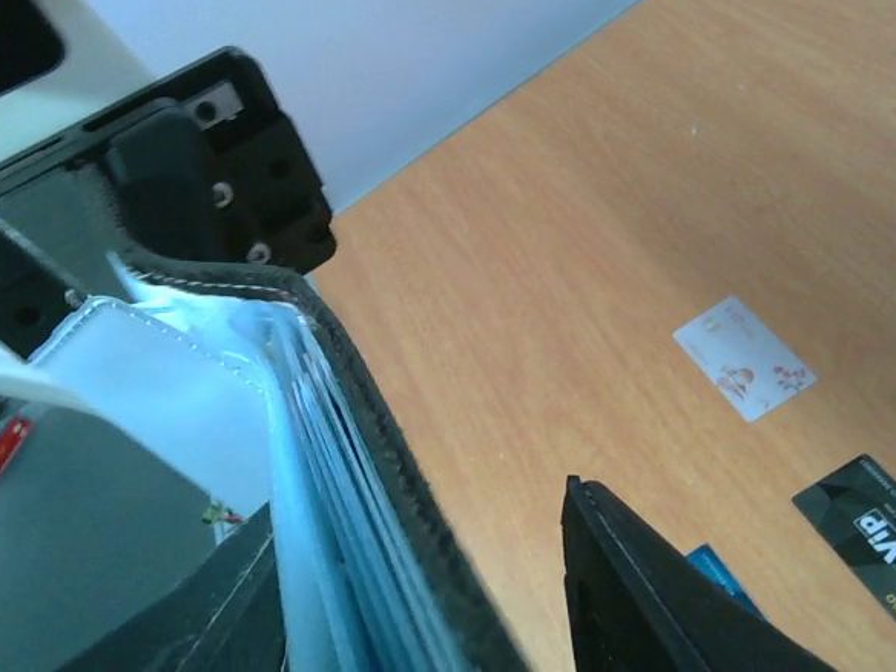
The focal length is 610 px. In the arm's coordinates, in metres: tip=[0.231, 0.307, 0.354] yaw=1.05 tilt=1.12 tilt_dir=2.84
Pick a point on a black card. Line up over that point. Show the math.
Black card: pixel (859, 510)
Going straight down, the gripper lands at: (684, 668)
Gap right in the image ≈ 0.117 m
Gap up in the image ≈ 0.076 m
Image right, in the arm's axes = (cos(yaw), sin(yaw)) = (cos(1.05), sin(1.05)) = (0.498, 0.867)
Image up, in the arm's axes = (-sin(yaw), cos(yaw)) = (-0.867, 0.498)
Move = gap right · image right + gap up · image up = 0.117 · (0.498, 0.867) + 0.076 · (-0.867, 0.498) = (-0.008, 0.139) m
Goal = tip + move = (0.231, 0.307) + (-0.008, 0.139) = (0.223, 0.446) m
Length of the move = √((-0.008)² + 0.139²) = 0.139 m
Lined up to begin with (within 0.02 m)? 0.139 ≥ 0.02, so no
